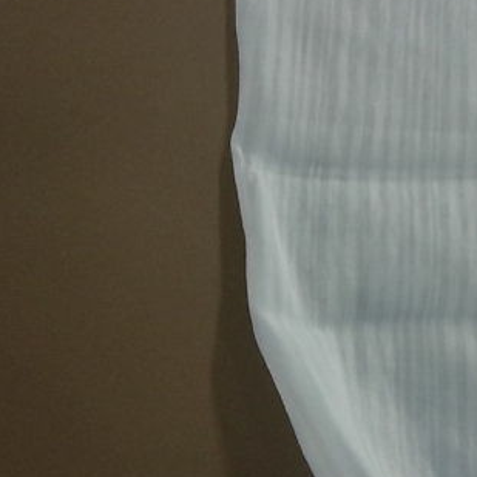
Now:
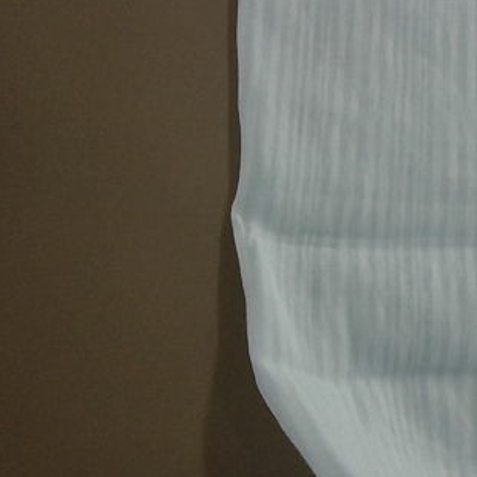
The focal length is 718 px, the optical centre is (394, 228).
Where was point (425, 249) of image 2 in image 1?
[441, 182]
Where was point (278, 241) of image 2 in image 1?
[281, 174]
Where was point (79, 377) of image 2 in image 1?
[65, 321]
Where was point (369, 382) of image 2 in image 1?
[382, 326]
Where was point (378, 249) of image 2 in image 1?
[391, 182]
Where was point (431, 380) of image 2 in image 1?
[448, 325]
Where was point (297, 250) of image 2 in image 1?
[301, 184]
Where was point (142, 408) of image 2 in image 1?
[135, 354]
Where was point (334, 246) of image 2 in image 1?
[342, 179]
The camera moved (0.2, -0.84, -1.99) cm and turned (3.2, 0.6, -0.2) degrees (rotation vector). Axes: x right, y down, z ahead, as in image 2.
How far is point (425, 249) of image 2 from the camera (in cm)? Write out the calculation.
Same point in image 1: (441, 182)
Lens distortion: small
Corrected for the turn = (441, 182) rotated by (-3.2, -0.6, 0.2) degrees = (433, 222)
Shift in y = 222 - 249 = -27 px
Pixels from centre = 222 - 228 = -6 px
Depth = (focal length * move down - pixels from centre * move ahead) / shift = (718 * (-0.84) - (-6) * (-1.99)) / (-27) = (-603.12 - 11.94) / (-27) = -615.06 / (-27) = 22.8 cm
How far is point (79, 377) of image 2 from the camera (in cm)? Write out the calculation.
Same point in image 1: (65, 321)
Lens distortion: small
Corrected for the turn = (65, 321) rotated by (-3.2, -0.6, 0.2) degrees = (52, 361)
Shift in x = 52 - 79 = -27 px
Pixels from centre = 52 - 394 = -342 px
Depth = (focal length * move right - pixels from centre * move ahead) / shift = (718 * 0.2 - (-342) * (-1.99)) / (-27) = (143.6 - 680.58) / (-27) = -536.98 / (-27) = 19.9 cm
